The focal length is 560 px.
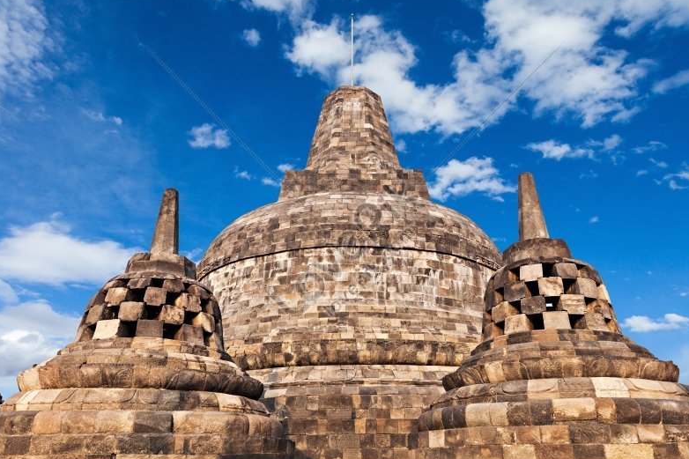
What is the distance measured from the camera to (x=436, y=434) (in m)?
8.84

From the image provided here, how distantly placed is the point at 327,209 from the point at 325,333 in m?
4.58

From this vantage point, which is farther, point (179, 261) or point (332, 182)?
point (332, 182)

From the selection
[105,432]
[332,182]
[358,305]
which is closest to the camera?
[105,432]

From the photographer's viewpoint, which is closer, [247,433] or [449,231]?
[247,433]

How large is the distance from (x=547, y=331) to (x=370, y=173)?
12386 mm

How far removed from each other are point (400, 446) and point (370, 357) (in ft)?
8.75

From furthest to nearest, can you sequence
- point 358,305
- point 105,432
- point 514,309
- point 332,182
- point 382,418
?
1. point 332,182
2. point 358,305
3. point 382,418
4. point 514,309
5. point 105,432

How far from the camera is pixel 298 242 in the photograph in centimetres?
1721

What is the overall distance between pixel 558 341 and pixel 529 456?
2095 millimetres

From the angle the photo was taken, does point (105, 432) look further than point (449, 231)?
No

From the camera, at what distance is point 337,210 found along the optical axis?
1792cm

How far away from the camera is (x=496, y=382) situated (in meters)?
8.73

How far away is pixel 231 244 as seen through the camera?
1868 centimetres

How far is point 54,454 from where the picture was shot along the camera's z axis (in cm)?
725

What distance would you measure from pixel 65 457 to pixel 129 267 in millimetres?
4169

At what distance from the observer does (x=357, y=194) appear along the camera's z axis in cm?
1899

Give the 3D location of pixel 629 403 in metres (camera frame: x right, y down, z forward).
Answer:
(3.95, 2.42, 7.60)

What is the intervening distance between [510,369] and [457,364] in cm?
637

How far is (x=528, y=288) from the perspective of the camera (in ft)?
32.7

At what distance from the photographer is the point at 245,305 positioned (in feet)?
55.8

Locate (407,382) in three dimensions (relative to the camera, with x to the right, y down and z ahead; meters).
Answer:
(1.57, 3.82, 13.75)

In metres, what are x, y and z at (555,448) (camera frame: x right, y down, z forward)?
(2.88, 3.00, 7.48)
